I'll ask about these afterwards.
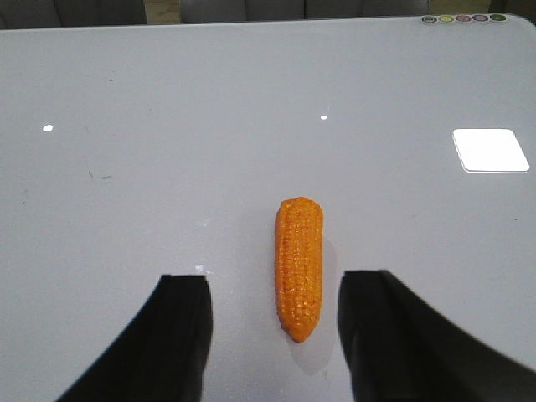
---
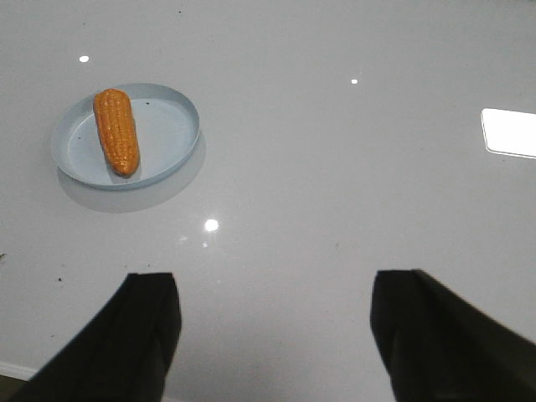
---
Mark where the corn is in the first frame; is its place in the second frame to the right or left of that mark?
Left
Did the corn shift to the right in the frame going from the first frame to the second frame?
No
